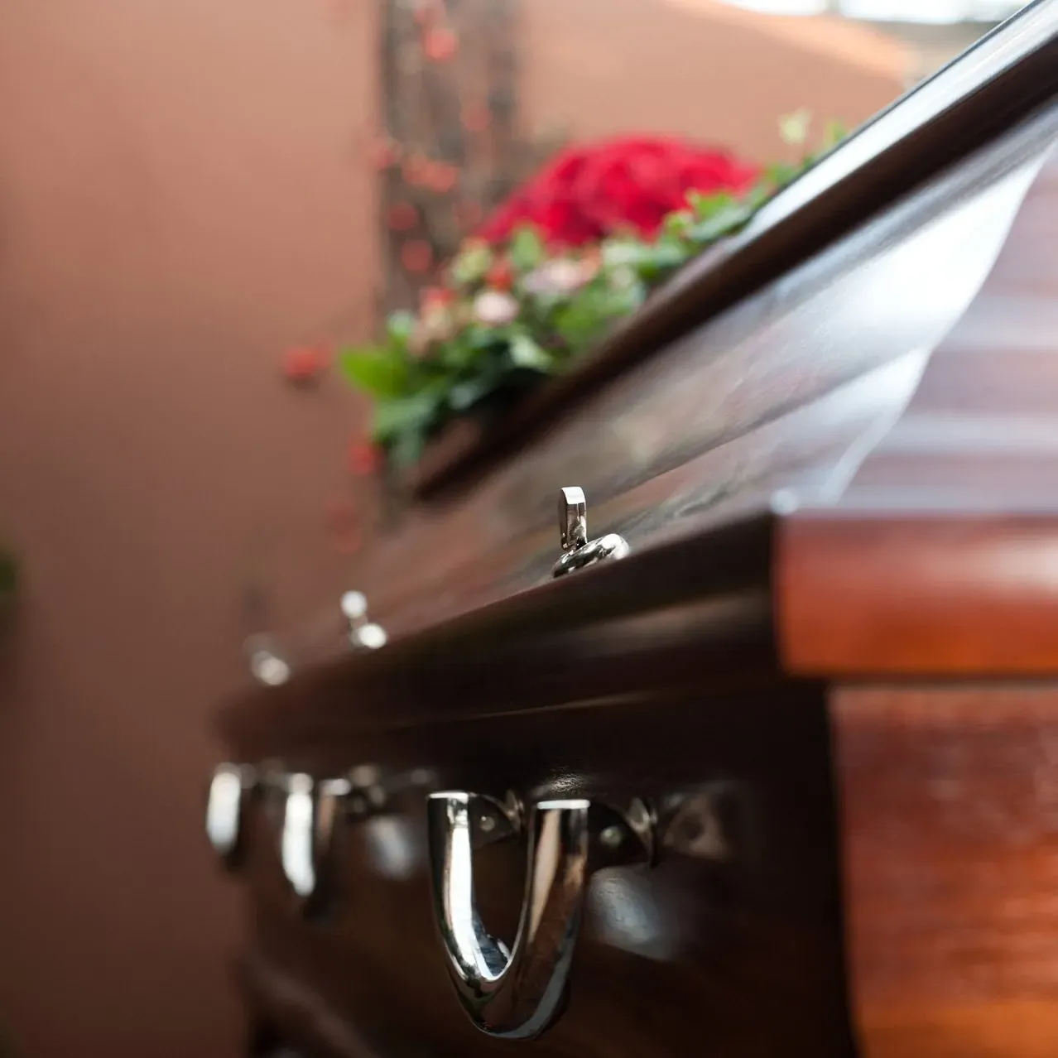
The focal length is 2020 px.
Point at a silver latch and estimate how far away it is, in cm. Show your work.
Position in the image: (579, 536)
Edges: (562, 489), (593, 564)
Apparent size = √((593 − 562)² + (564 − 489)²) = 81 px
True size ≈ 4.9 cm
Depth = focal length × true size ÷ apparent size = 2020 × 4.9 ÷ 81 = 122.2 cm
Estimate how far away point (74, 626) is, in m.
3.113
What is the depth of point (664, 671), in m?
1.054
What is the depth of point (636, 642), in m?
1.066
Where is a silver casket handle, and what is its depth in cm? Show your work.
Position in the image: (545, 904)
Edges: (486, 1031), (549, 802)
Apparent size = √((549 − 486)² + (1031 − 802)²) = 238 px
True size ≈ 13.3 cm
Depth = focal length × true size ÷ apparent size = 2020 × 13.3 ÷ 238 = 112.9 cm
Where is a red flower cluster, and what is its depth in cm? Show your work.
Position in the image: (615, 189)
Edges: (478, 232), (752, 166)
Apparent size = √((752 − 478)² + (232 − 166)²) = 282 px
True size ≈ 31.4 cm
Depth = focal length × true size ÷ apparent size = 2020 × 31.4 ÷ 282 = 224.9 cm
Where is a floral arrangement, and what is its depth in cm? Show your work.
Position in the image: (556, 275)
Edges: (375, 406), (802, 114)
Apparent size = √((802 − 375)² + (406 − 114)²) = 517 px
True size ≈ 57.0 cm
Depth = focal length × true size ÷ apparent size = 2020 × 57.0 ÷ 517 = 222.7 cm
